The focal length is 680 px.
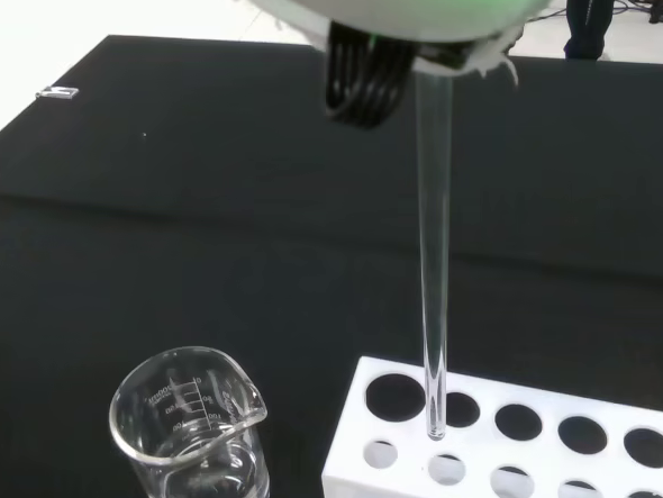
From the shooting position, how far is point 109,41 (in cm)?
88.2

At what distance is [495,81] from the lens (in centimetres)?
74.0

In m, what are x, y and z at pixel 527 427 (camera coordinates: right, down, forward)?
(0.096, 0.088, 0.339)

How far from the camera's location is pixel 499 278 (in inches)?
20.49

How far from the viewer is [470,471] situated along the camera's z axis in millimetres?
310

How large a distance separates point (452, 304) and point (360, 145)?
22.4cm

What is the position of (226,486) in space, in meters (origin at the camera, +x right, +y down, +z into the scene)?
(-0.053, 0.120, 0.351)

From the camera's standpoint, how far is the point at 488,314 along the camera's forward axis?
49.5 centimetres

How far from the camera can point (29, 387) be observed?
0.472 metres

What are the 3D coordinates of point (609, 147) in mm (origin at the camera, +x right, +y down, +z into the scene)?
(255, -93, 635)

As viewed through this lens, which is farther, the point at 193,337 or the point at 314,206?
the point at 314,206

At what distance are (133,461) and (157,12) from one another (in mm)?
2242

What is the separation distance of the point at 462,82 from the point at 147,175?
0.347 m

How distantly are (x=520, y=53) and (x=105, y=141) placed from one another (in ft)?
5.948

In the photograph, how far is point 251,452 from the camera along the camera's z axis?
380 millimetres

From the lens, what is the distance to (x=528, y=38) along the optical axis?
2293mm

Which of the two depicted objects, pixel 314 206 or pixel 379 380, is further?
pixel 314 206

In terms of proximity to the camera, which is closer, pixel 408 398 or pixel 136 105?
pixel 408 398

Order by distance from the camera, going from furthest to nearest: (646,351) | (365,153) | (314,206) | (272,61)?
(272,61), (365,153), (314,206), (646,351)

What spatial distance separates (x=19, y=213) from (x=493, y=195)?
42.2 centimetres

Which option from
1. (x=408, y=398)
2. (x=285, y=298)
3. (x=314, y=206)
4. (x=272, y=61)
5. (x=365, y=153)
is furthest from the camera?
(x=272, y=61)

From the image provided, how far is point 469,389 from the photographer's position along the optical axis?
34.4 cm

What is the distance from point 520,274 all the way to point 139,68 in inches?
20.92
